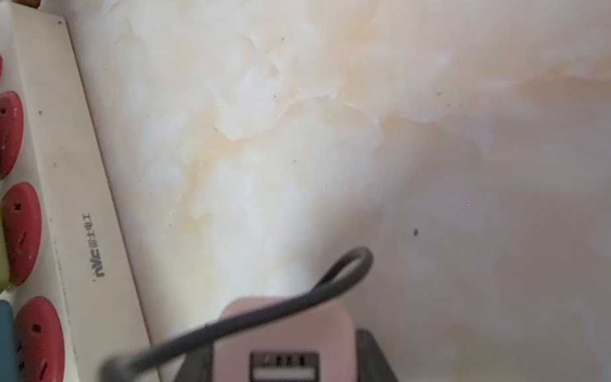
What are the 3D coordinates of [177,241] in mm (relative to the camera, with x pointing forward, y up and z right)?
(169, -16, -48)

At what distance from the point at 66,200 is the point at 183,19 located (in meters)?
0.082

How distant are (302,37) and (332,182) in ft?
0.151

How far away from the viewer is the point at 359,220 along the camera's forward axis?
0.131m

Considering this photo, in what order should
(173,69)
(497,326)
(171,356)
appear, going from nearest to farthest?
(171,356), (497,326), (173,69)

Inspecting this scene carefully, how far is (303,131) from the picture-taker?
14.1cm

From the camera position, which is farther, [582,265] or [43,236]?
[43,236]

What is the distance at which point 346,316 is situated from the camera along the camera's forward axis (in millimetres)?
85

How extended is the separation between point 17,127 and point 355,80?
14.7cm

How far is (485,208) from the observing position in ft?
0.370

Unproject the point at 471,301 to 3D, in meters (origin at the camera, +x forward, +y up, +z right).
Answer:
(0.115, -0.023, 0.040)

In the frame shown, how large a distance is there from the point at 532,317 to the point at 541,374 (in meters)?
0.011

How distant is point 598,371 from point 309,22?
0.111m

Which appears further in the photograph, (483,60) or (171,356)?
(483,60)

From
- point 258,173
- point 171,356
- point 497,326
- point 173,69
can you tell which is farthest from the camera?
point 173,69

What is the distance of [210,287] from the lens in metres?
0.160

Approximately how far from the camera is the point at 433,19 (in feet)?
0.391

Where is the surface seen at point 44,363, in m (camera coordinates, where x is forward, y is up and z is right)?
(0.156, -0.052, -0.087)

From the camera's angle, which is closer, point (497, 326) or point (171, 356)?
point (171, 356)

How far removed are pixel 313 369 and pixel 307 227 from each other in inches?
2.43

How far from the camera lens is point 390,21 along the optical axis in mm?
126

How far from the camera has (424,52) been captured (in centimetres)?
12.1

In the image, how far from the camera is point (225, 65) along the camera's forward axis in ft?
0.525
